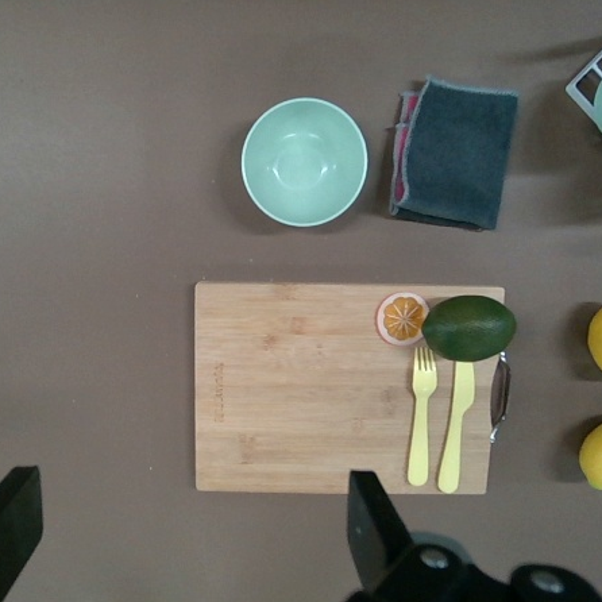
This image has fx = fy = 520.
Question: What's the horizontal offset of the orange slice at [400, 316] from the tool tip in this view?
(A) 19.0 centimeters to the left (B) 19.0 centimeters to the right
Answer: B

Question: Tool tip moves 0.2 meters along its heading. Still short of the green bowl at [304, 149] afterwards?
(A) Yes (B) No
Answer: A

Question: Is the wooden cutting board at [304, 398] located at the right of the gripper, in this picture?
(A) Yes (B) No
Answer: A

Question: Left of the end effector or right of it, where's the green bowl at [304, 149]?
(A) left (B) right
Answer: B

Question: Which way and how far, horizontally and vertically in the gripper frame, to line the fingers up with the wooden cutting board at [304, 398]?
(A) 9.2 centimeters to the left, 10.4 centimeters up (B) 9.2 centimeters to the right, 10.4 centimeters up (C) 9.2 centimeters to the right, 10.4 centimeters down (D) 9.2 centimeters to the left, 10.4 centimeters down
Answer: C

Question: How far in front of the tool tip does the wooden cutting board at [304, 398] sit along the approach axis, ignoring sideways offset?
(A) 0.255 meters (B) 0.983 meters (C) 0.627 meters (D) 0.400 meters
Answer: D

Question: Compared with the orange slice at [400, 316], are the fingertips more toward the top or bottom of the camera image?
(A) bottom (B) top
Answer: A

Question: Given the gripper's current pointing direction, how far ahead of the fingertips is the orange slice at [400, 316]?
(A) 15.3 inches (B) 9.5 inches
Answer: A

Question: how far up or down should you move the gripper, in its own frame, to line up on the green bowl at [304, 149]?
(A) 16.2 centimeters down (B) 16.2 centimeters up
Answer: B

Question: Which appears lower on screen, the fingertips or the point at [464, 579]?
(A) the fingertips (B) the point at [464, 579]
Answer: B

